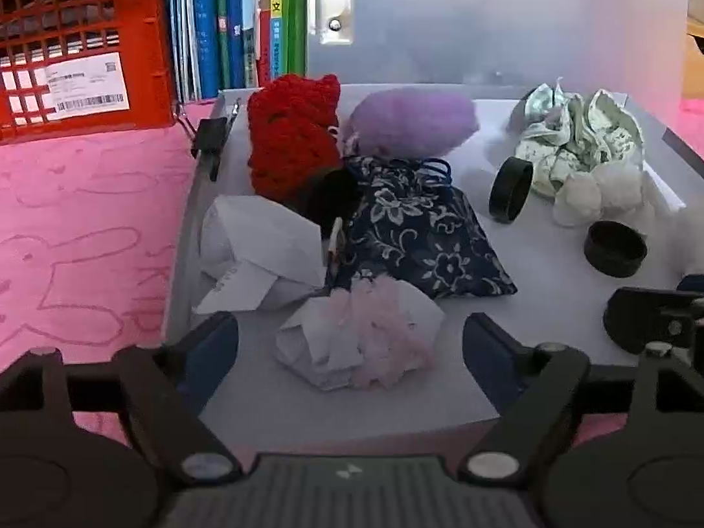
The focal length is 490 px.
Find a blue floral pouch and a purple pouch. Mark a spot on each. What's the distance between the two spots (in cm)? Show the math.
Blue floral pouch: at (423, 235), depth: about 19.8 cm
Purple pouch: at (412, 123), depth: about 24.1 cm
Offset in the image plane: about 5.4 cm
Depth offset = 24.1 - 19.8 = 4.3 cm
Total distance = sqrt(offset in the image plane^2 + depth offset^2) = sqrt(5.4^2 + 4.3^2) = 6.9 cm
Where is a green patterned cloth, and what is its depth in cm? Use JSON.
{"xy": [579, 132], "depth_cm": 25.6}
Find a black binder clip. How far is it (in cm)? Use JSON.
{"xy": [213, 138], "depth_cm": 24.7}
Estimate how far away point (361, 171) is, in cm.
23.9
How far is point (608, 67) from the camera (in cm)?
33.9
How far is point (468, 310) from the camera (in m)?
0.199
